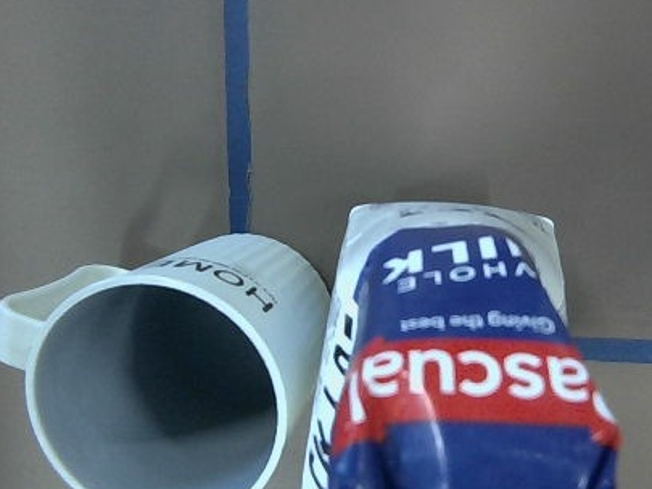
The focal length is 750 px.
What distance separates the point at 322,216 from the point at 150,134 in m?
0.080

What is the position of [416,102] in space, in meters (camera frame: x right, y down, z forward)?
(0.036, -0.057, 0.296)

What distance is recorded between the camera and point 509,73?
28.7 cm

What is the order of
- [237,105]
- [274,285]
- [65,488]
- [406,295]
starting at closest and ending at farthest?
1. [406,295]
2. [274,285]
3. [237,105]
4. [65,488]

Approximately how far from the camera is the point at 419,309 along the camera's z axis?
16.8cm

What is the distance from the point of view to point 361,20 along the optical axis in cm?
29.5

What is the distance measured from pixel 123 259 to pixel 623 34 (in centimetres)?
22.6

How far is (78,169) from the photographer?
1.088 ft

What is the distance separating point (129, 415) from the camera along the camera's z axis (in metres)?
0.282

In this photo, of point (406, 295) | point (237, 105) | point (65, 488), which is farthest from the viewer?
point (65, 488)

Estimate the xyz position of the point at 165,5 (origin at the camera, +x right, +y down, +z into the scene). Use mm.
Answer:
(-65, -97, 311)

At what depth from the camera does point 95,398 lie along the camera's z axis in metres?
0.270

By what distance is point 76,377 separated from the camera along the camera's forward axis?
0.858 ft

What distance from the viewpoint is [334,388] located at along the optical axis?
21.4cm

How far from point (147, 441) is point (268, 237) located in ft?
0.307

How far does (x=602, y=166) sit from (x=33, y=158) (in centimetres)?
23.9

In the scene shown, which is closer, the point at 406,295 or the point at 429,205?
the point at 406,295

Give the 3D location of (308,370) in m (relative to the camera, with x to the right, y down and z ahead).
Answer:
(-0.006, 0.043, 0.255)

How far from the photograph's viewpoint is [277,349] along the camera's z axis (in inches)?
9.09

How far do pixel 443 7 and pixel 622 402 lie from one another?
6.91 inches

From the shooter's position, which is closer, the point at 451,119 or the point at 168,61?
the point at 451,119

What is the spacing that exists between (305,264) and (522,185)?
0.094 m

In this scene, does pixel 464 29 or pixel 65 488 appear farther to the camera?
pixel 65 488
